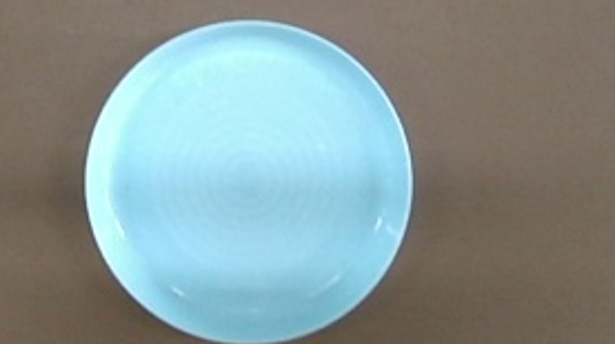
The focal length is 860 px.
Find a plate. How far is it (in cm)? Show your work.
Location: (247, 154)
Edges: (85, 181), (411, 181)
Size in pixels = 411 - 85 = 326 px
Actual size ≈ 18.5 cm
Depth = focal length × actual size / size in pixels = 860 × 18.5 / 326 = 48.8 cm
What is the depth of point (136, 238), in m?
0.504
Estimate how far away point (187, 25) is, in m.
0.501
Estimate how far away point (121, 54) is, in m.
0.504
